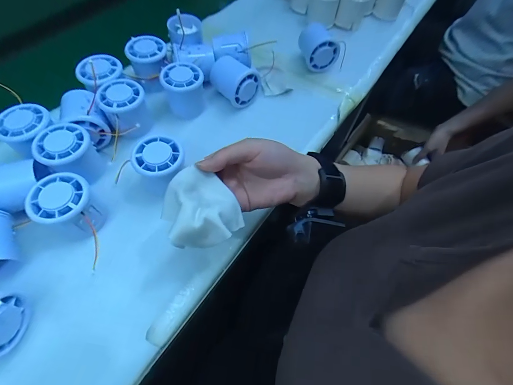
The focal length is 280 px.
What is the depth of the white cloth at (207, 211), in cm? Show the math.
Edge pixels: (161, 215), (242, 215)
Physical size ≈ 6.9 cm
Size in the image = 242 − 161 = 81 px
Distance = focal length × physical size / size in the image = 280 × 6.9 / 81 = 23.9 cm
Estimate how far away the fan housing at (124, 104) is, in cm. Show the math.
Edge pixels: (109, 81), (145, 134)
Physical size ≈ 8.4 cm
Size in the image = √((145 − 109)² + (134 − 81)²) = 64 px
Distance = focal length × physical size / size in the image = 280 × 8.4 / 64 = 36.8 cm
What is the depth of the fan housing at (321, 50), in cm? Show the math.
Edge pixels: (302, 30), (331, 66)
Physical size ≈ 7.8 cm
Size in the image = √((331 − 302)² + (66 − 30)²) = 46 px
Distance = focal length × physical size / size in the image = 280 × 7.8 / 46 = 47.5 cm
